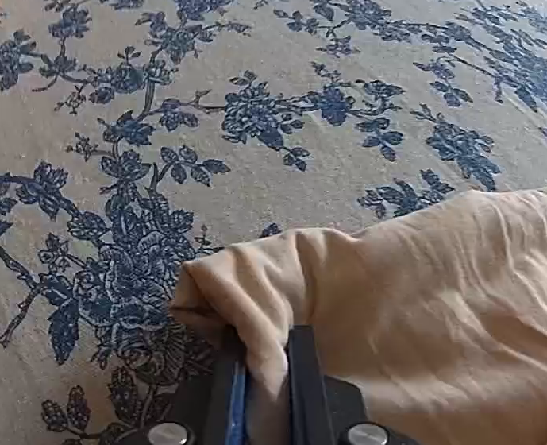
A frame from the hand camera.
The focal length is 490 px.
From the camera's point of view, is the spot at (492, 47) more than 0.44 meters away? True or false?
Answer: False.
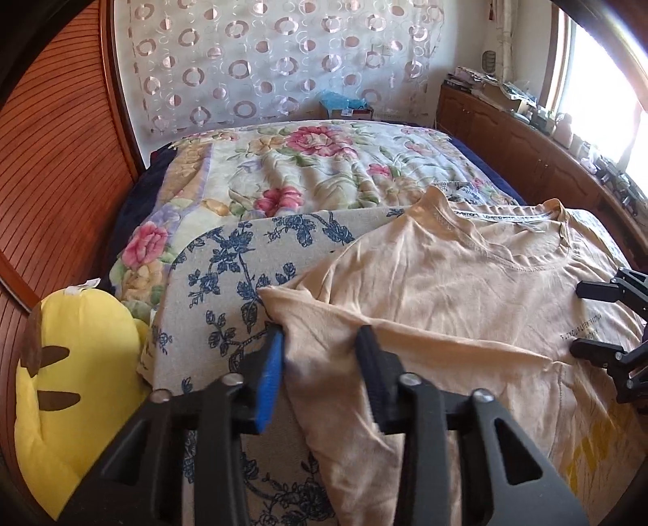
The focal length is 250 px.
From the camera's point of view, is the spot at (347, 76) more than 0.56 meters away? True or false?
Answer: True.
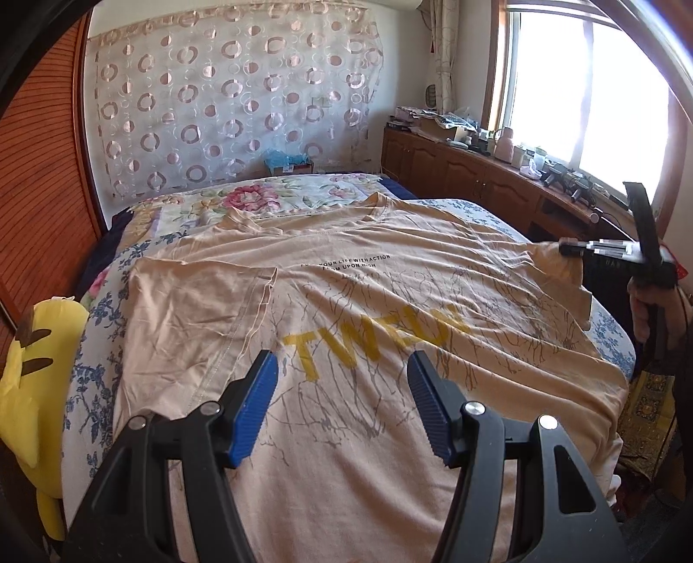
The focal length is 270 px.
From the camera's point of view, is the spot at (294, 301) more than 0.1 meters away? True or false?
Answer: True.
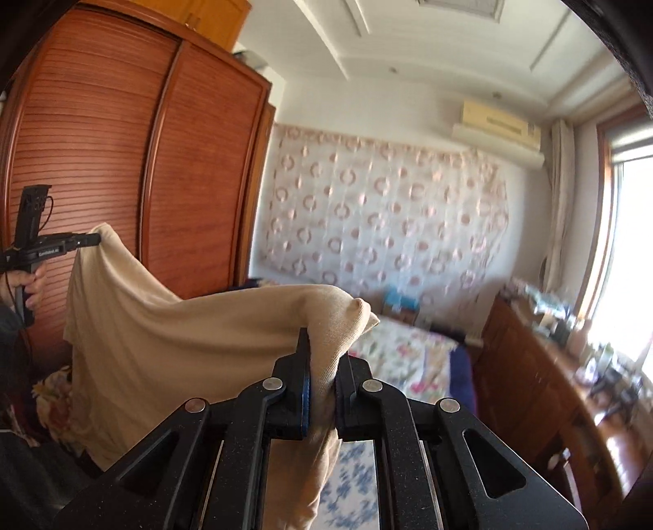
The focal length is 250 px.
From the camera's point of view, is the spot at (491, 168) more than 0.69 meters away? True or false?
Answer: True.
